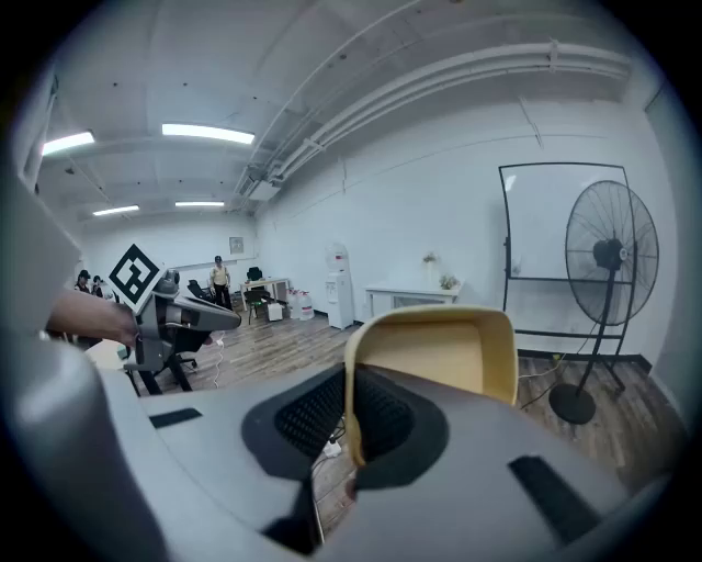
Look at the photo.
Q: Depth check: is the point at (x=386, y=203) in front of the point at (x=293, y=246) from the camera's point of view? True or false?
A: true
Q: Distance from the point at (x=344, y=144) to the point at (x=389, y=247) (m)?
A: 1.91 metres
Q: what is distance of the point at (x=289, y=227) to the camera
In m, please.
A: 3.59 metres
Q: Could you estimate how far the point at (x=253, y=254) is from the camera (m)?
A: 5.10 metres
